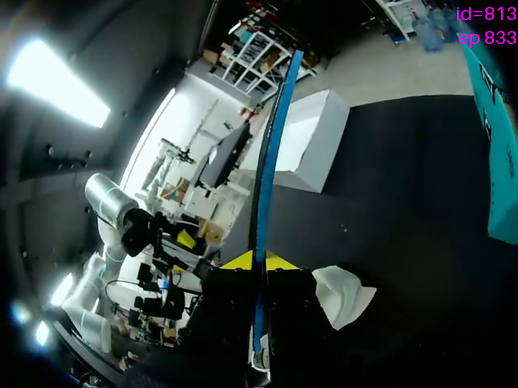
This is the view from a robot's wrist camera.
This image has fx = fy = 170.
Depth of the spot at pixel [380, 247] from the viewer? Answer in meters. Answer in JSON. {"value_m": 0.227}
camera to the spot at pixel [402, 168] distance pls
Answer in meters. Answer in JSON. {"value_m": 0.243}
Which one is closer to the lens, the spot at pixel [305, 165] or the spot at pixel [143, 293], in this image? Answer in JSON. {"value": "spot at pixel [305, 165]"}
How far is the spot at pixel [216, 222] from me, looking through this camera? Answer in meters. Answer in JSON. {"value_m": 3.355}
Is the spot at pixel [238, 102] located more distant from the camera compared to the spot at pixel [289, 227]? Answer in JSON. {"value": true}
